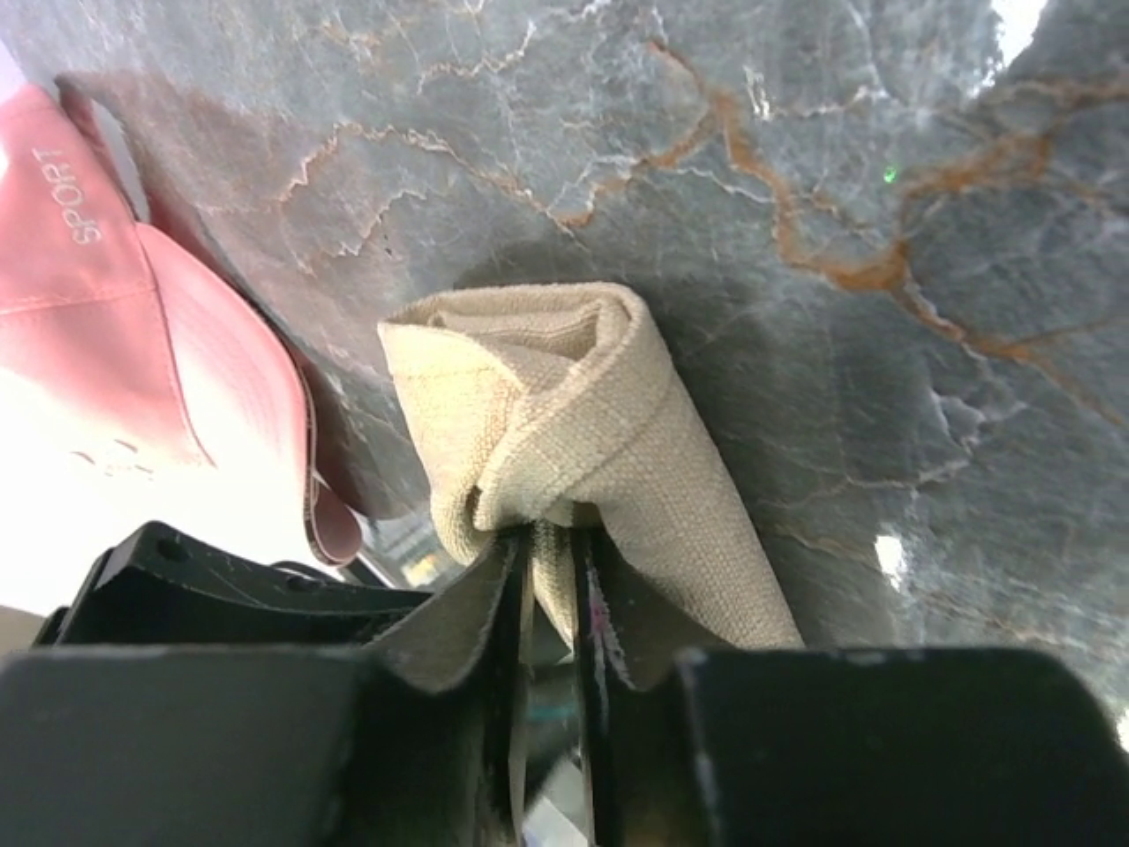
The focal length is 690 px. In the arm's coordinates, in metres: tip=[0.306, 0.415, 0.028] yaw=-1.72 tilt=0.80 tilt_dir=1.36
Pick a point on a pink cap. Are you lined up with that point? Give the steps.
Pink cap: at (138, 366)
Spot straight below the gripper: (599, 483)
Offset right in the image ≈ -0.225 m
Offset up in the image ≈ -0.076 m, ignoring height (the point only appears above the landing spot because of the viewpoint)
Image right, in the arm's axes = (cos(yaw), sin(yaw)) = (cos(-1.72), sin(-1.72)) = (-0.149, -0.989)
Image up, in the arm's axes = (-sin(yaw), cos(yaw)) = (0.989, -0.149)
Move = offset right * image right + offset up * image up = -0.225 * (-0.149, -0.989) + (-0.076) * (0.989, -0.149) = (-0.042, 0.234) m
Target = tip + move = (0.306, 0.415) + (-0.042, 0.234) = (0.264, 0.649) m
Length of the move = sqrt((-0.042)^2 + 0.234^2) = 0.238 m
Lined up (within 0.02 m)? 0.238 >= 0.02, so no
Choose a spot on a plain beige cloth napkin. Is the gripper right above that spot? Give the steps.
Plain beige cloth napkin: at (542, 396)
Spot straight below the gripper: (599, 483)
Offset right in the image ≈ 0.009 m, ignoring height (the point only appears left of the landing spot because of the viewpoint)
Offset up in the image ≈ 0.052 m
Image right, in the arm's axes = (cos(yaw), sin(yaw)) = (cos(-1.72), sin(-1.72)) = (-0.149, -0.989)
Image up, in the arm's axes = (-sin(yaw), cos(yaw)) = (0.989, -0.149)
Move = offset right * image right + offset up * image up = 0.009 * (-0.149, -0.989) + 0.052 * (0.989, -0.149) = (0.050, -0.017) m
Target = tip + move = (0.306, 0.415) + (0.050, -0.017) = (0.356, 0.398) m
Length of the move = sqrt(0.050^2 + (-0.017)^2) = 0.053 m
Lined up (within 0.02 m)? 0.053 >= 0.02, so no
